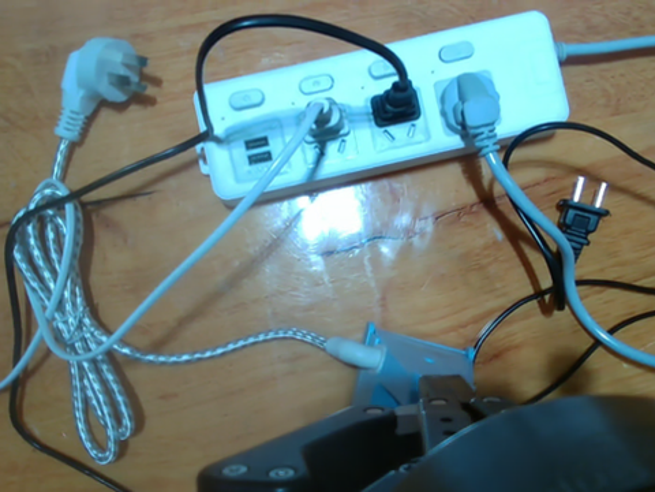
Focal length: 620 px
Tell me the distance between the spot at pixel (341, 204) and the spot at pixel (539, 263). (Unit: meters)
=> 0.129m
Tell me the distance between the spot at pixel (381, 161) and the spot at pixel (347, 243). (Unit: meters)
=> 0.057m
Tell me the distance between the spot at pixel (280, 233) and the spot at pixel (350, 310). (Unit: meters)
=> 0.066m
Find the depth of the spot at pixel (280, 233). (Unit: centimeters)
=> 39.0cm
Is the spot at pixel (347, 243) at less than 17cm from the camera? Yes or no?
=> No
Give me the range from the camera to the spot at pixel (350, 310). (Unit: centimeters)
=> 38.6cm
